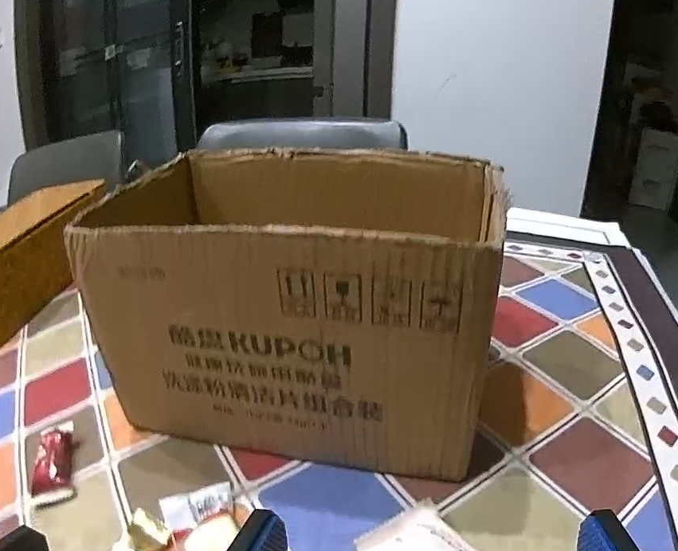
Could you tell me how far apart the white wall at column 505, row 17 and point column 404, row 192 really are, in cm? Roughly 114.9 centimetres
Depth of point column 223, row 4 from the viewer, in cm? Roughly 348.4 centimetres
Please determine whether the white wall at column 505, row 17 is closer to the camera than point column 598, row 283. No
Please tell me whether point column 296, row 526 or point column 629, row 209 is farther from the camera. Point column 629, row 209
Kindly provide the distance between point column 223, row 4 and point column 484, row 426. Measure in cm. Roughly 409.1 centimetres
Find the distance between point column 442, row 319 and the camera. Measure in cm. Roughly 20.6 centimetres
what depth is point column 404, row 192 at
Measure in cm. Roughly 33.4 centimetres
